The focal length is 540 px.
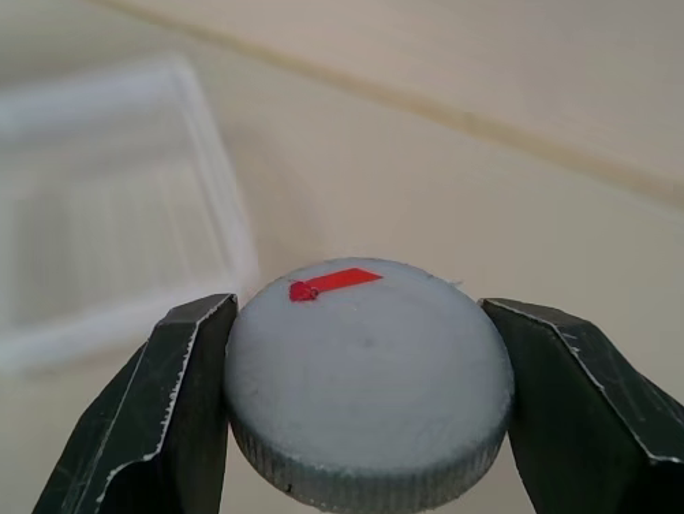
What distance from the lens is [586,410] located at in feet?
0.222

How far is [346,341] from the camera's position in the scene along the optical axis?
0.089 m

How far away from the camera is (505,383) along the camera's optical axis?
0.281ft

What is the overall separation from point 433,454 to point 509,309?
3.0cm

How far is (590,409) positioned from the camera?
67mm

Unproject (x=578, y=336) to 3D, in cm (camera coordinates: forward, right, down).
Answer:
(7.6, 3.3, 1.1)

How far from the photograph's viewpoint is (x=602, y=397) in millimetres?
65

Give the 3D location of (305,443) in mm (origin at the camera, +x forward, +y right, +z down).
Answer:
(74, -5, 26)

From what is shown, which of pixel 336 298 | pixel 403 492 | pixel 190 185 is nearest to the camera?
pixel 403 492

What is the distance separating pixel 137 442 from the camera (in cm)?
6.0

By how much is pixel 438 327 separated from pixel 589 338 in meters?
0.024

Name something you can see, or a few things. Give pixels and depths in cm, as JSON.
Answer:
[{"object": "lid", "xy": [367, 382], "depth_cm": 8.2}]

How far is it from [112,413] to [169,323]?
17 millimetres

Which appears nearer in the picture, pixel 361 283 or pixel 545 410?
pixel 545 410

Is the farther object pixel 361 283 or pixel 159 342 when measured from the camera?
pixel 361 283

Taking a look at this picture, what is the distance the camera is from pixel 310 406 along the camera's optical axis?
0.258ft

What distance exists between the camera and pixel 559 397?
0.242 feet
